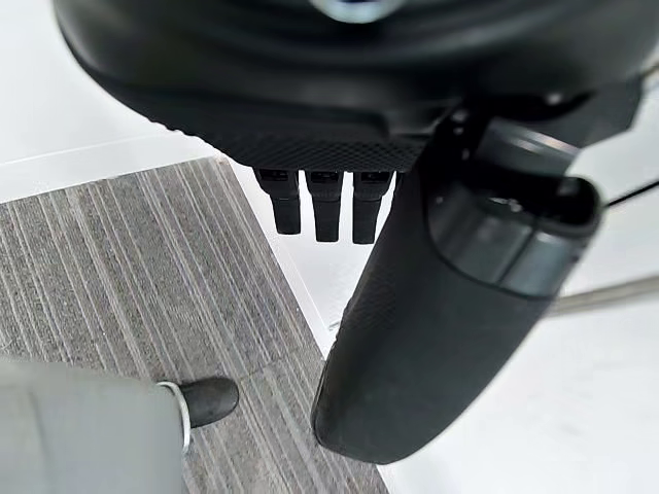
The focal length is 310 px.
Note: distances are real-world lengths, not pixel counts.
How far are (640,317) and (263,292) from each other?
538mm

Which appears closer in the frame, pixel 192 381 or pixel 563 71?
pixel 563 71

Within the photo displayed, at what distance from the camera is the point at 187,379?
0.505 metres

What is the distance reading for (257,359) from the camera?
551mm

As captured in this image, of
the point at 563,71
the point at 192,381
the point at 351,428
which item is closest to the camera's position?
the point at 563,71

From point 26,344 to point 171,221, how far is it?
28.5 centimetres

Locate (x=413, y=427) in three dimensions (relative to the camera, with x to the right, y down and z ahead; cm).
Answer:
(1.5, 3.6, 6.6)

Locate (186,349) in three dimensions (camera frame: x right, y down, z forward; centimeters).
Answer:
(-27.2, 14.9, 51.7)

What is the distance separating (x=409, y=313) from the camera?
0.050 metres

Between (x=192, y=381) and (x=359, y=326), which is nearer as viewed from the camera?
(x=359, y=326)

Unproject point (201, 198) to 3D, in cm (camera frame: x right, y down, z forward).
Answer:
(-29.3, -13.0, 61.3)

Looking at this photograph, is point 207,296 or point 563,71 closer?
point 563,71

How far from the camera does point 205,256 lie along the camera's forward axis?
0.579 meters

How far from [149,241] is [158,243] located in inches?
0.56

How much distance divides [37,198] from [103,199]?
0.314ft

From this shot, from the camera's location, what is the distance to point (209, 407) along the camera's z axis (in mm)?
497

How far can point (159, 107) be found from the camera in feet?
0.169

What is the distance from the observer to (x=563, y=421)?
0.218 meters

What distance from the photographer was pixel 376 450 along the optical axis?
0.074 m

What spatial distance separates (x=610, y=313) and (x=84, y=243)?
2.274ft

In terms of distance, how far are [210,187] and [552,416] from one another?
649 mm

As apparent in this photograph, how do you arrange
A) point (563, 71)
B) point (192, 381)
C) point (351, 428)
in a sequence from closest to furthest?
point (563, 71) → point (351, 428) → point (192, 381)

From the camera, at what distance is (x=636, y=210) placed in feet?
0.488
